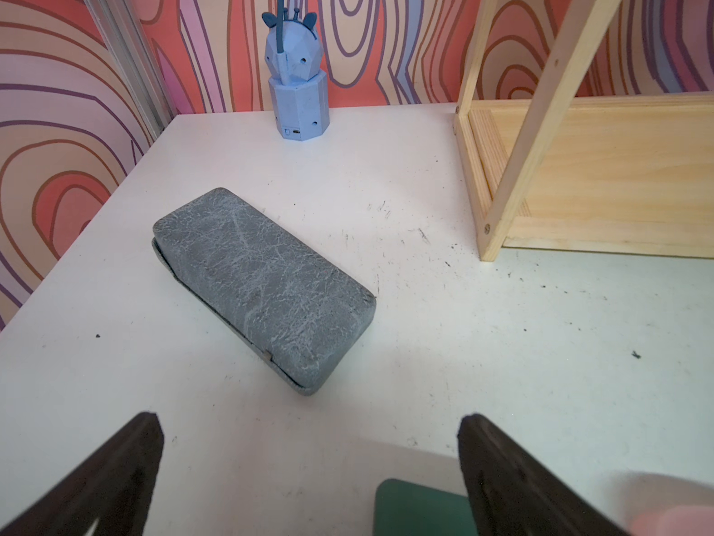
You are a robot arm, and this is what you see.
Tell me whether the jaws would still fall short of the grey pouch seen at [300, 311] once pushed 2 inches along their axis. True or false?
True.
Does the direction the gripper faces take it within 2 inches of the grey pouch seen at [300, 311]? True or false?
True.
